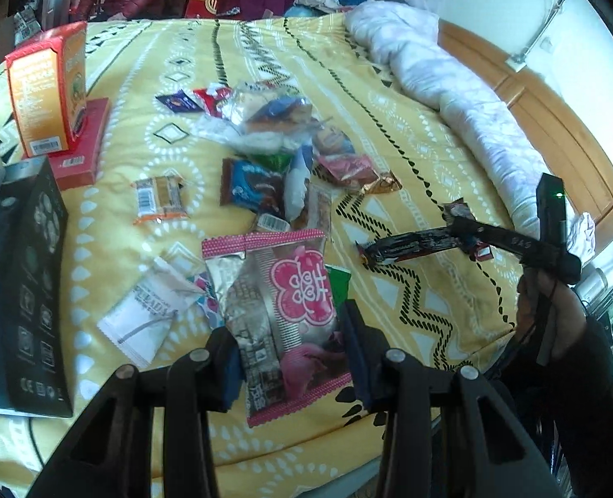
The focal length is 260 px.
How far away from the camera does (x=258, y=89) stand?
1.039 ft

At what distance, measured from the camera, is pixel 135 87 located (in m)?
0.28

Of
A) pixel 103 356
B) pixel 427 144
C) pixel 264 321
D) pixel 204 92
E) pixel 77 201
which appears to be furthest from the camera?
pixel 427 144

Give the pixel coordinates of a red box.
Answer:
(83, 149)

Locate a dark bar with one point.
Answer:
[405,248]

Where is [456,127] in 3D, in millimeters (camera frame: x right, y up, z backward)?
(415, 328, -548)

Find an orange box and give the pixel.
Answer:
[46,87]

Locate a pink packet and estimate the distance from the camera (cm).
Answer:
(286, 314), 10.0 cm

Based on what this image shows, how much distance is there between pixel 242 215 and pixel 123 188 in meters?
0.13

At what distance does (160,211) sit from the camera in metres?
0.19

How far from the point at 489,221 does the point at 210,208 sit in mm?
537

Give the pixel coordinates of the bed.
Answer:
(381, 120)

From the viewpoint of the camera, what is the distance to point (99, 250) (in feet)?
0.52

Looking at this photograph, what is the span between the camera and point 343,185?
0.33 meters

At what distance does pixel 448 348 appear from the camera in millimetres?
243

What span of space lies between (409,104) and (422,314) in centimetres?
62.1

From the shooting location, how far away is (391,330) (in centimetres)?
22.5

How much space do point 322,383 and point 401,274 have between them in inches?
8.20

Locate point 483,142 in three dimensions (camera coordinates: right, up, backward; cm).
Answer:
(43.0, 25.3, -46.4)

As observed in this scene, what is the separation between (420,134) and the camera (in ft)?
1.78

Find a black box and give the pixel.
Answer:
(25, 298)

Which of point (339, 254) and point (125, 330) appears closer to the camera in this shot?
point (125, 330)

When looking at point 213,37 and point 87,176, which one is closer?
point 87,176
